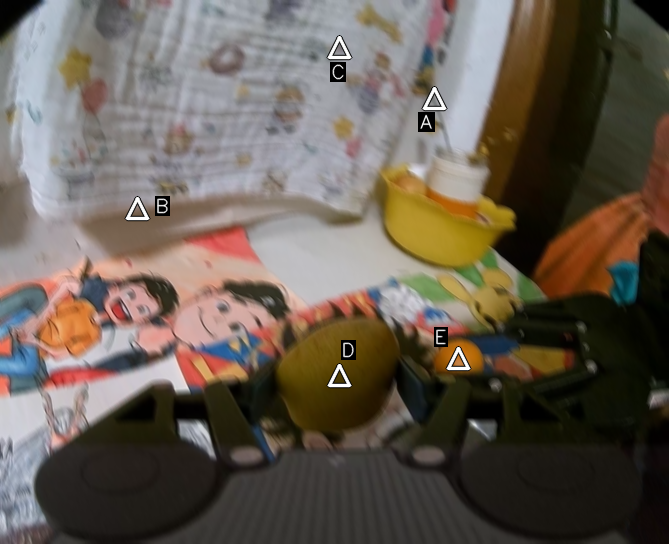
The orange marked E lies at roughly 187 millimetres from the camera.
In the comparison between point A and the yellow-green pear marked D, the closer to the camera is the yellow-green pear marked D.
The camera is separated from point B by 227 millimetres.
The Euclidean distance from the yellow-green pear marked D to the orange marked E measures 99 millimetres.
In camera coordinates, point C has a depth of 269 millimetres.
